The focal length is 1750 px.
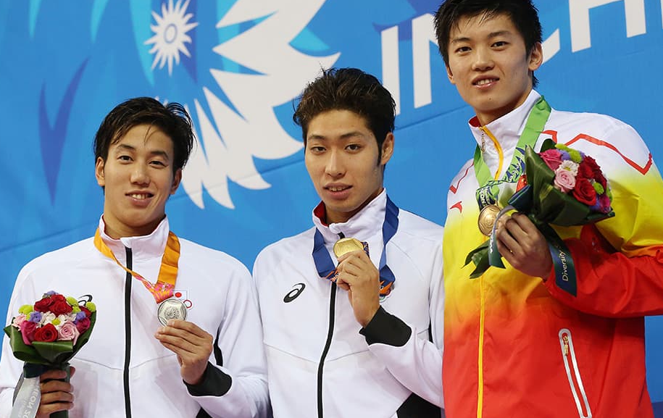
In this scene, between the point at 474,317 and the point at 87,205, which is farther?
the point at 87,205

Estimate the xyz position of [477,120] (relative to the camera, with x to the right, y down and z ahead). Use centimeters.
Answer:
(38, -23, 454)

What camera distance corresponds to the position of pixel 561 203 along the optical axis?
11.2ft

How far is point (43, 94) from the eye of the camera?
9380mm

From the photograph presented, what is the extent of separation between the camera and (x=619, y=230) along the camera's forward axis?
3.72 m

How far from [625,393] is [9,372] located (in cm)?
199

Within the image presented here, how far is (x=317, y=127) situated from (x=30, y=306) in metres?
0.93

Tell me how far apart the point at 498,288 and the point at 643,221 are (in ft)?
1.50

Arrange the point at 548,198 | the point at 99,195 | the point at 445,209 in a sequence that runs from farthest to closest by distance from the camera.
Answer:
the point at 99,195 > the point at 445,209 > the point at 548,198

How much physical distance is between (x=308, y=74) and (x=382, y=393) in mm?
2626

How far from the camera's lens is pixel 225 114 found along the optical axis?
7.61 meters

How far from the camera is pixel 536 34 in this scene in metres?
4.51

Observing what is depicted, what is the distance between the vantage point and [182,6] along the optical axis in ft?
27.0

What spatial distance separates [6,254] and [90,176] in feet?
3.01

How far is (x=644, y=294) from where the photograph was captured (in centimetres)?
359

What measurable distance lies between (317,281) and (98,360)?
64 cm

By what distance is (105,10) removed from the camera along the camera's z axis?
899 centimetres

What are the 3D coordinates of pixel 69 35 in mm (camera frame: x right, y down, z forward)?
(-1387, -922, 9292)

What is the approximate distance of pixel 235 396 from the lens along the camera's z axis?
15.4 ft

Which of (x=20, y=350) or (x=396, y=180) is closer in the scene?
(x=20, y=350)

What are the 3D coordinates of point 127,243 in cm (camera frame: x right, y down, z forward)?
(-59, 10, 510)

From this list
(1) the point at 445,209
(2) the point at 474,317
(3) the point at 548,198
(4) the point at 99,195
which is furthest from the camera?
(4) the point at 99,195

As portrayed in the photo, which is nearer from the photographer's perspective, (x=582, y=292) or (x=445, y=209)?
(x=582, y=292)
